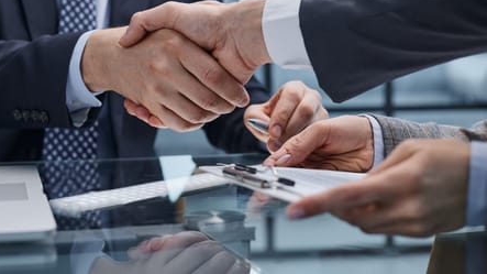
Find the real distance, not the image one, between the white document seen at <292, 174> and the white shirt cuff seen at <78, 86>. Use a full sentence.
=> The segment joining the white document seen at <292, 174> and the white shirt cuff seen at <78, 86> has a length of 1.5 ft.
Which has the larger distance to the camera, the white shirt cuff seen at <78, 86> or the polka dot tie seen at <74, 23>? Use a full sentence.
=> Between the white shirt cuff seen at <78, 86> and the polka dot tie seen at <74, 23>, the one lying at greater depth is the polka dot tie.
distance from camera to the white document seen at <292, 174>? Use a full sentence.
=> The white document seen at <292, 174> lies at roughly 4.4 ft from the camera.
